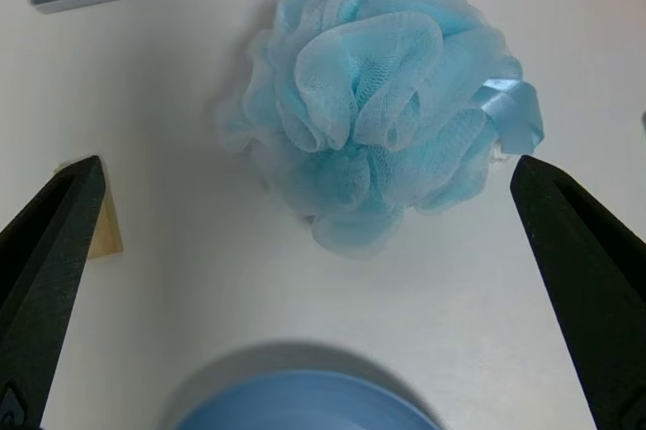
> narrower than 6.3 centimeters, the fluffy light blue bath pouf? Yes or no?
No
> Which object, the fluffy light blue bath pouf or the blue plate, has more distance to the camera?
The blue plate
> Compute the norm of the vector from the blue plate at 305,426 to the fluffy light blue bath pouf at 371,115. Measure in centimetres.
Approximately 19.0 centimeters
